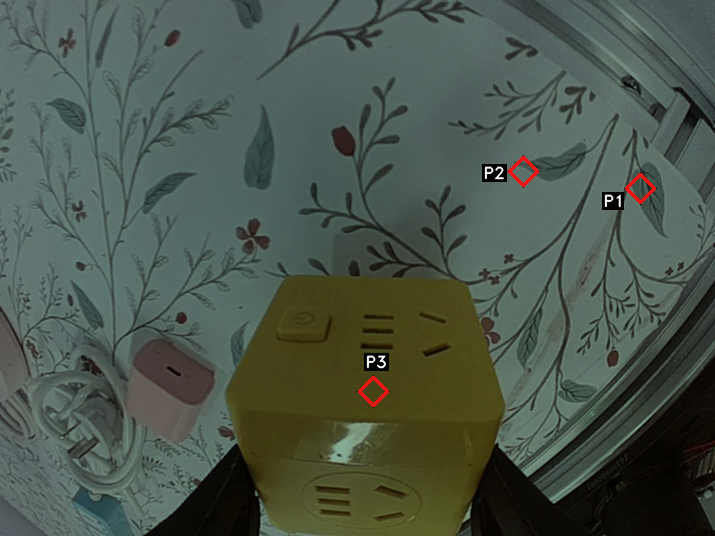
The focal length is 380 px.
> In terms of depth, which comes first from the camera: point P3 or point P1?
Point P3 sits closer.
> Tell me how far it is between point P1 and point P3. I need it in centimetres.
Straight line: 13.0 centimeters.
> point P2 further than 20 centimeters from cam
no
